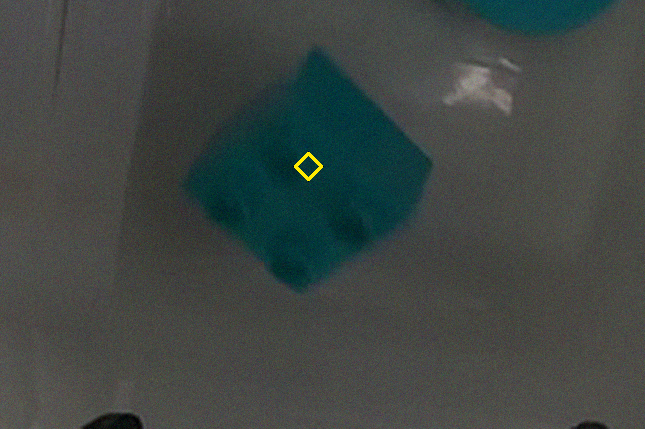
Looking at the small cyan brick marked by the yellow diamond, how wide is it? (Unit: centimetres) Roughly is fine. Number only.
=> 4
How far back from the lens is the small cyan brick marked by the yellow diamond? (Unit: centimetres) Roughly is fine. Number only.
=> 19
